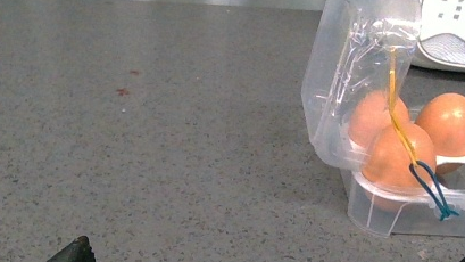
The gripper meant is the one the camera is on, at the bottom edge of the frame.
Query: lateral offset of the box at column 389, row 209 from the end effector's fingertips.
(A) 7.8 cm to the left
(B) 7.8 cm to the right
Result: (B) 7.8 cm to the right
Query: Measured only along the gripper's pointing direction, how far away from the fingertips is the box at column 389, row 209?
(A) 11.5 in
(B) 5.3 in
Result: (B) 5.3 in
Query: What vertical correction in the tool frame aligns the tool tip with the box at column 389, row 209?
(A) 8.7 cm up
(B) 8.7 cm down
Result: (B) 8.7 cm down
